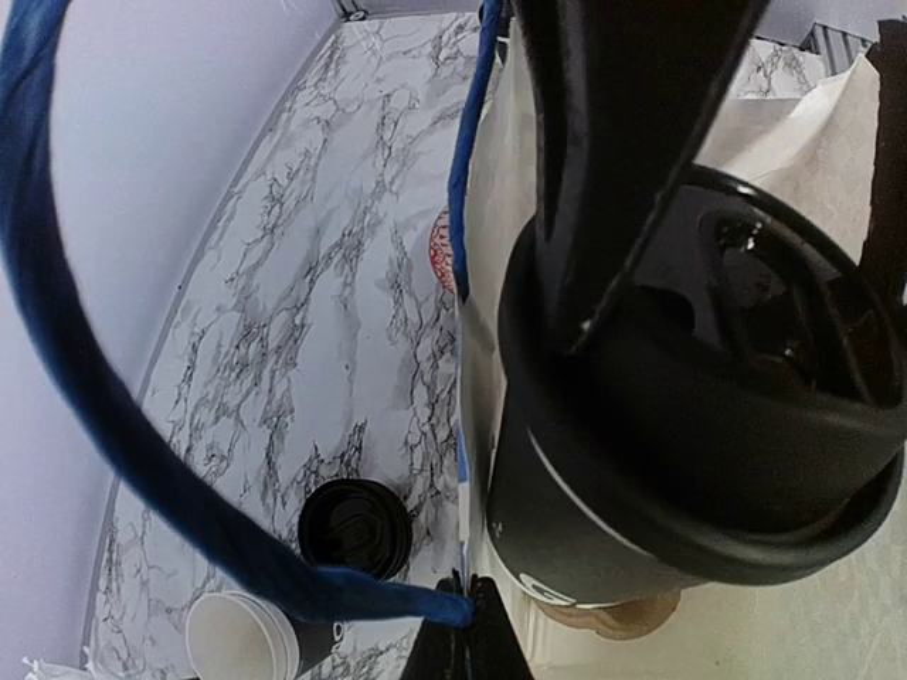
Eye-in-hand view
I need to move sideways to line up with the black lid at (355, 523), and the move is 89 mm left.
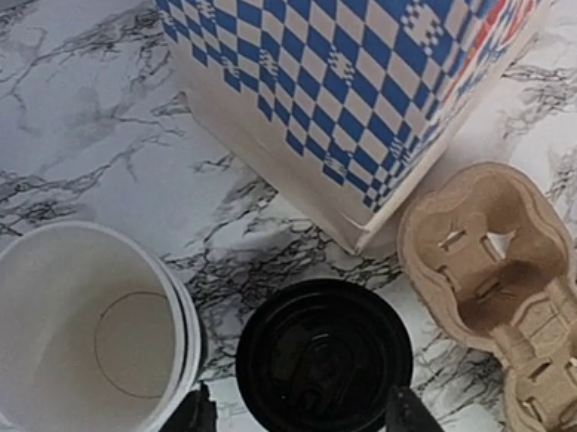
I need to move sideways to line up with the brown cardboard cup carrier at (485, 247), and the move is 127 mm right.
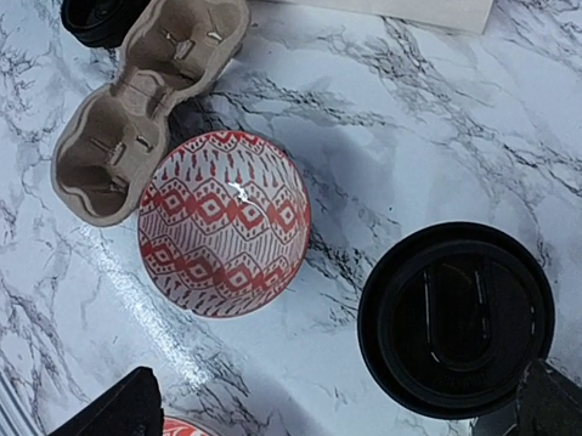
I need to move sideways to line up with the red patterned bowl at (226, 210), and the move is 80 mm left.
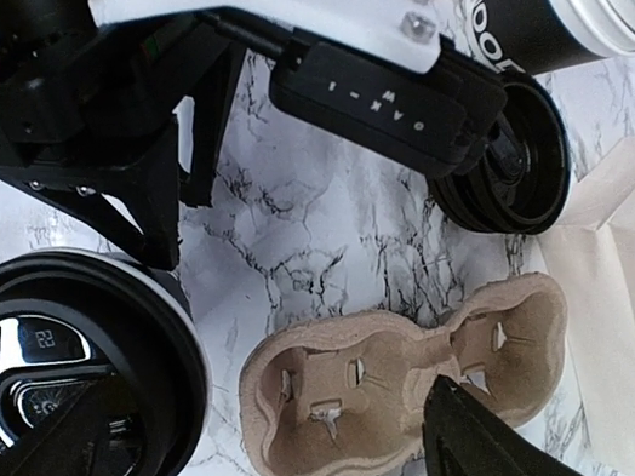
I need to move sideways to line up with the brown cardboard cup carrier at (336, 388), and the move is 45 mm right.
